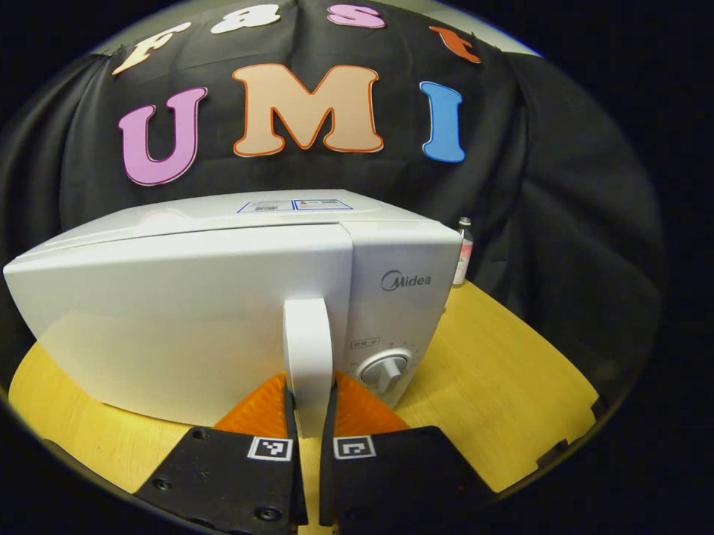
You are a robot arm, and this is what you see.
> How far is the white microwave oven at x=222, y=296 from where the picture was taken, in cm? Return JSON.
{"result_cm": 9.9}
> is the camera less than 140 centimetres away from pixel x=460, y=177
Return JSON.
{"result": true}
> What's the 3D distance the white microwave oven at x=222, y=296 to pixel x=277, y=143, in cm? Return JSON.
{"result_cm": 50.8}
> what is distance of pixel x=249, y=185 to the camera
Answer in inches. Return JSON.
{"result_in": 19.3}
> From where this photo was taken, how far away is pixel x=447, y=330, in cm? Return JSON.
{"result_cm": 40.3}
